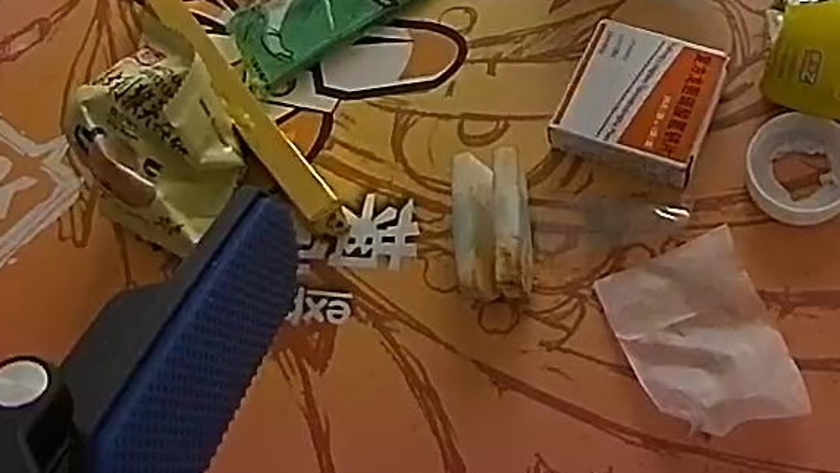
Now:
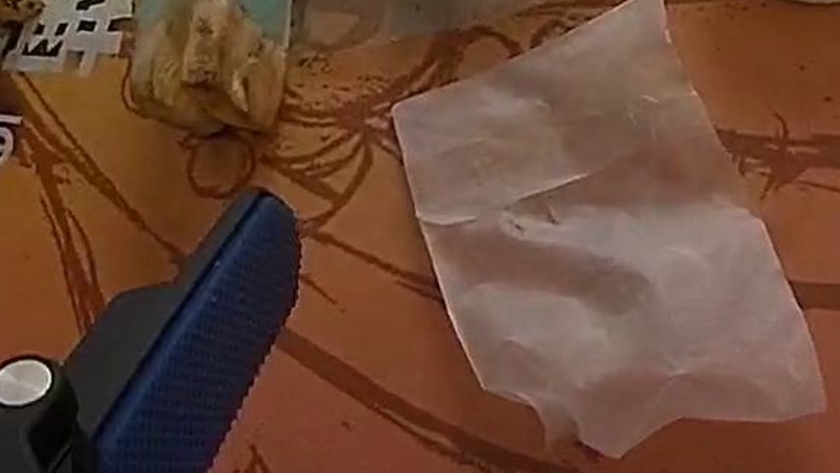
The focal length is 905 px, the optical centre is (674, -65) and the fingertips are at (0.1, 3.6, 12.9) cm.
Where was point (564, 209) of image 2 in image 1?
[687, 330]
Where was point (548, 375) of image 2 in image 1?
[691, 402]
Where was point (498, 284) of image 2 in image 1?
[661, 365]
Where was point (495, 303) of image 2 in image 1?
[661, 373]
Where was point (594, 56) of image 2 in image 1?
[696, 259]
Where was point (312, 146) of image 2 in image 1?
[550, 304]
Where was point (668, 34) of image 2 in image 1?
[733, 247]
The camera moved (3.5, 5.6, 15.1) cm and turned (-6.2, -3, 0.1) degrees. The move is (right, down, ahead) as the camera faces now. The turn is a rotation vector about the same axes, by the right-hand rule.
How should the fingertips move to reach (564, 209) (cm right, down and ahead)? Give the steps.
Same point in image 1: (687, 330)
Lens distortion: noticeable, but triangulation still works here
Corrected for the turn = (687, 330) rotated by (6.2, 3, -0.1) degrees = (734, 219)
Parallax in x = 734 - 564 = 170 px
Pixels from centre = 734 - 674 = 60 px
Depth = (focal length * move right - pixels from centre * move ahead) / parallax = (905 * 3.5 - 60 * 15.1) / 170 = (3167.5 - 906) / 170 = 2261.5 / 170 = 13.3 cm
Right of the camera ≈ -1.7 cm
Down from the camera ≈ 4.2 cm
Offset = (right, down, depth) - fingertips = (-1.7, 4.2, 13.3) - (0.1, 3.6, 12.9) = (-1.8, 0.6, 0.4) cm
Between the fingers? yes
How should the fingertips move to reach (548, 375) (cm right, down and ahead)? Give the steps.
Same point in image 1: (691, 402)
Lens distortion: too large to triangulate
Depth by eye ≈ 10.9 cm
Right of the camera ≈ -1.7 cm
Down from the camera ≈ 5.8 cm
Offset = (right, down, depth) - fingertips = (-1.7, 5.8, 10.9) - (0.1, 3.6, 12.9) = (-1.8, 2.2, -2.0) cm
Between the fingers? maybe
